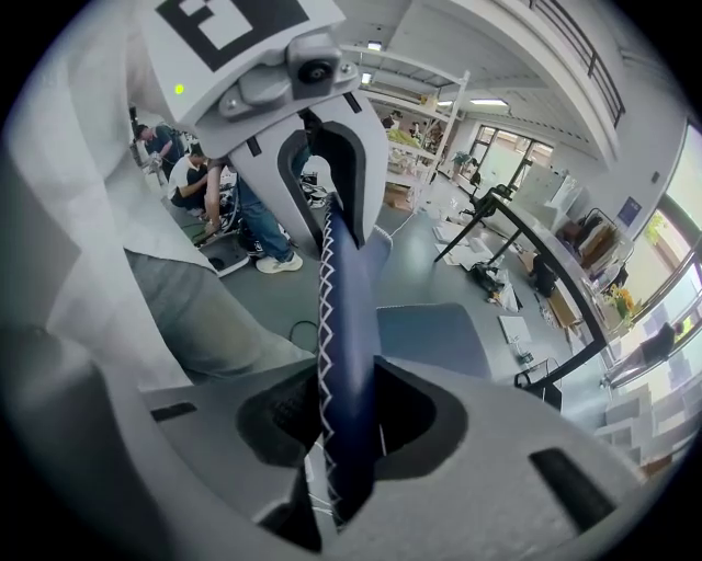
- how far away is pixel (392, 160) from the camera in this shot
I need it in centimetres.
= 192.0
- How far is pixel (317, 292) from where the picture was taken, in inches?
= 41.0
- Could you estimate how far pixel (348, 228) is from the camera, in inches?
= 4.9
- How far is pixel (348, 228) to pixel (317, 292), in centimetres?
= 95.3
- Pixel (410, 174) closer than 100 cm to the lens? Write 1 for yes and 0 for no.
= 0
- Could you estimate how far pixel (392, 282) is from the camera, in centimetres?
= 119.6
